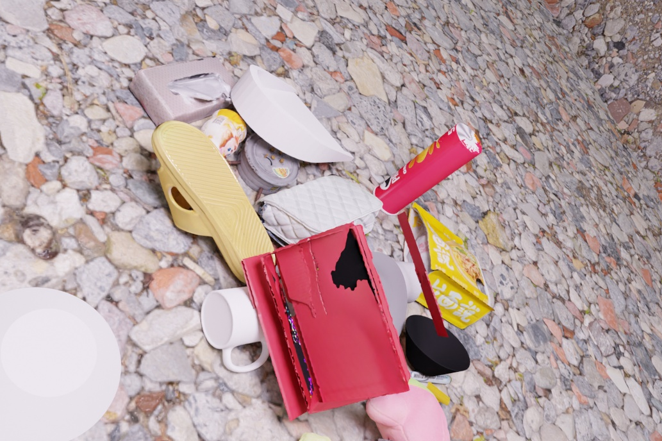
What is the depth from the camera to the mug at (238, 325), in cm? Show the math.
Edge pixels: (220, 289), (248, 372)
Real size across the view ≈ 11.5 cm
Size in pixels = √((248 − 220)² + (372 − 289)²) = 88 px
Focal length ≈ 590 px
Distance from the camera = focal length × real size ÷ size in pixels = 590 × 11.5 ÷ 88 = 77.1 cm
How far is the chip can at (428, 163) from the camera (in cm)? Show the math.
Edge pixels: (380, 200), (474, 132)
Real size across the view ≈ 22.0 cm
Size in pixels = √((474 − 380)² + (200 − 132)²) = 116 px
Distance from the camera = focal length × real size ÷ size in pixels = 590 × 22.0 ÷ 116 = 111.9 cm
